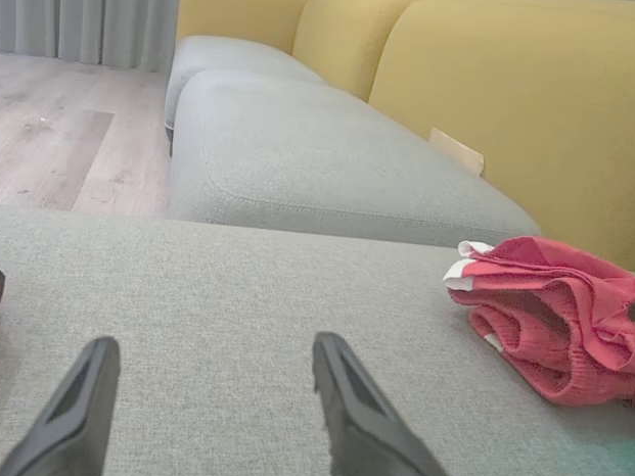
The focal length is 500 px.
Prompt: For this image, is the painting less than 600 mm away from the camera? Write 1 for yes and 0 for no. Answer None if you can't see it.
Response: None

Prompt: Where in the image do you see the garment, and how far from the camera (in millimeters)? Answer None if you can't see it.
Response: (572, 326), 323 mm

